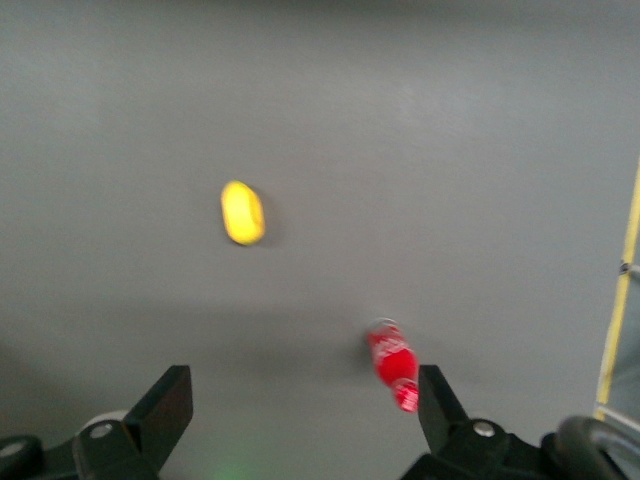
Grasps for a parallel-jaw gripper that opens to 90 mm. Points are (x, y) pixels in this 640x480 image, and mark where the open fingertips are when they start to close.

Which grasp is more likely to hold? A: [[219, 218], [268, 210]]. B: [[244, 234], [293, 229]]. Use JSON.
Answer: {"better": "A", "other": "finger_hits_object"}

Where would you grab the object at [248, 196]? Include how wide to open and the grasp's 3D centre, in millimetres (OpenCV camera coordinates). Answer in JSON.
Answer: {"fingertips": [[221, 215], [264, 209]], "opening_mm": 60, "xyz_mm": [-112, -38, 534]}

